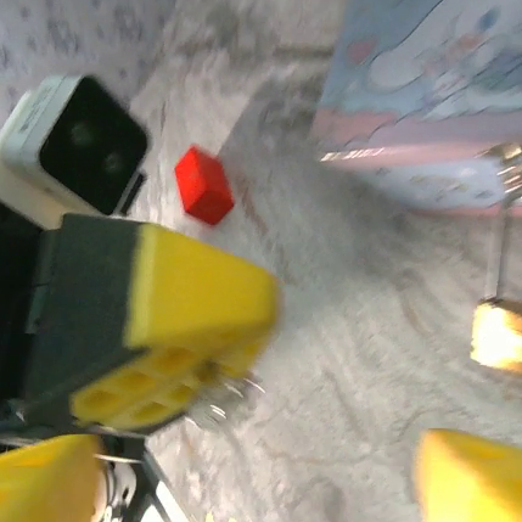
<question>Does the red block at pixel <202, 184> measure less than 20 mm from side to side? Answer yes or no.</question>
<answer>no</answer>
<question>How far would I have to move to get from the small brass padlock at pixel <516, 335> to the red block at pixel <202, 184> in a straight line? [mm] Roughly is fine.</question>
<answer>246 mm</answer>
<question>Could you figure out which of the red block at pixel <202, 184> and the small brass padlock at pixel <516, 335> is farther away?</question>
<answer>the red block</answer>
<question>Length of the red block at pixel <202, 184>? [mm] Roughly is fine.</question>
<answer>66 mm</answer>
